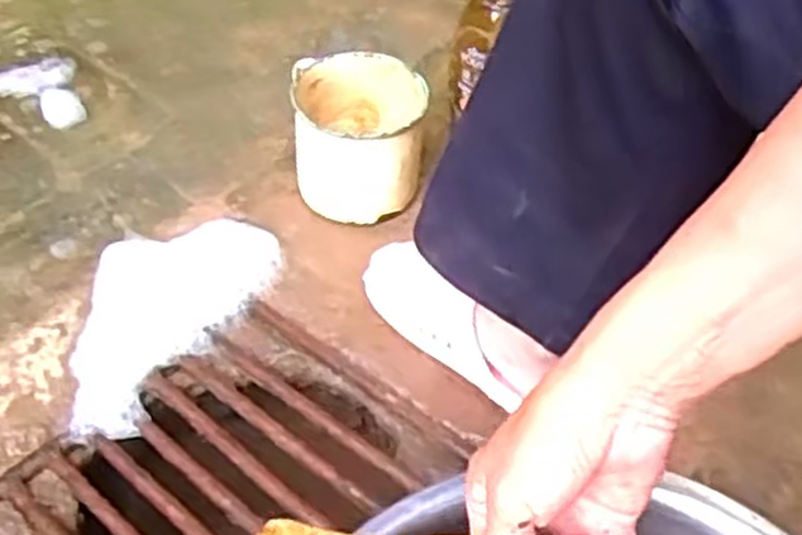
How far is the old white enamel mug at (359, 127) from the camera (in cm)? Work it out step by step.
Opposite edges: (359, 50), (359, 226)
True size ≈ 15.8 cm
Size in pixels = 226 − 50 = 176 px
Focal length ≈ 910 px
Depth = focal length × true size ÷ size in pixels = 910 × 15.8 ÷ 176 = 81.7 cm
